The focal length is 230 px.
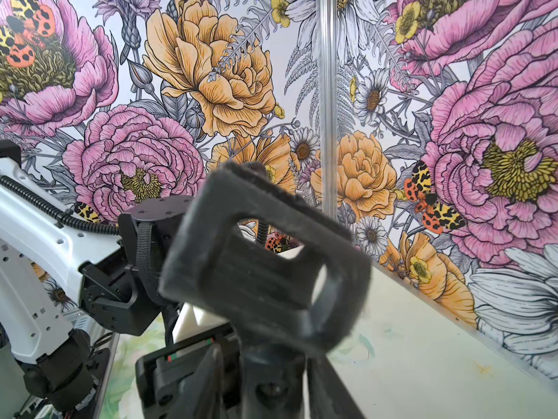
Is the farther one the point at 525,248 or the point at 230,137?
the point at 230,137

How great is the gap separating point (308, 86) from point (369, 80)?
7.37 inches

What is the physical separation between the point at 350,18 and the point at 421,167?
404mm

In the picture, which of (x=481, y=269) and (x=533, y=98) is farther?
(x=481, y=269)

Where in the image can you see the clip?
(262, 264)

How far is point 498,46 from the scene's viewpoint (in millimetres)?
395

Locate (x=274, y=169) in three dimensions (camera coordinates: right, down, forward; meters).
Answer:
(-0.019, -0.118, 0.770)

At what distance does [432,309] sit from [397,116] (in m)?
0.420

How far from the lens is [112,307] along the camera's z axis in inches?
8.00

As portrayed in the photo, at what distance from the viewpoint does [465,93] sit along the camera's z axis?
447mm

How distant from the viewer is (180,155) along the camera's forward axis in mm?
644

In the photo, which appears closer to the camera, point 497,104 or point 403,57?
point 497,104

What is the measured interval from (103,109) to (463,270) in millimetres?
883

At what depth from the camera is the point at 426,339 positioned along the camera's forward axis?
479 mm

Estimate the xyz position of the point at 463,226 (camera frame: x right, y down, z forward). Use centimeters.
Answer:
(36.9, 3.3, 49.7)

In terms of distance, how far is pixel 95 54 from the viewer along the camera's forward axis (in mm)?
515

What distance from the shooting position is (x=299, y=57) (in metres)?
0.705

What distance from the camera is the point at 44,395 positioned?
0.341 metres
